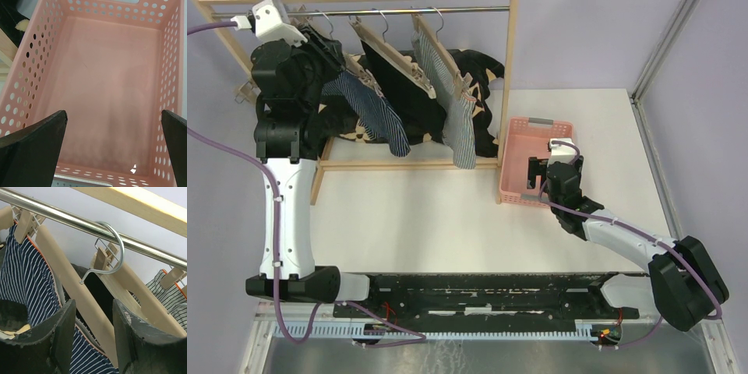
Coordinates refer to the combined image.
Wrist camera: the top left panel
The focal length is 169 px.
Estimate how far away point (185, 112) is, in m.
0.279
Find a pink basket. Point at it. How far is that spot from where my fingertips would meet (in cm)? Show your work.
Where the fingertips would meet: at (113, 113), depth ≈ 15.0 cm
Pink basket: at (172, 78), depth ≈ 22.7 cm
Ahead = object depth - fingertip depth = 22.7 - 15.0 = 7.7 cm
Right of the fingertips ≈ 8.0 cm
Down from the fingertips ≈ -3.8 cm
Distance = sqrt(ahead^2 + right^2 + down^2) = sqrt(7.7^2 + 8.0^2 + (-3.8)^2) = 11.7 cm
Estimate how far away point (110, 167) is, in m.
0.246
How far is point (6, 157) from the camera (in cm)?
6.8
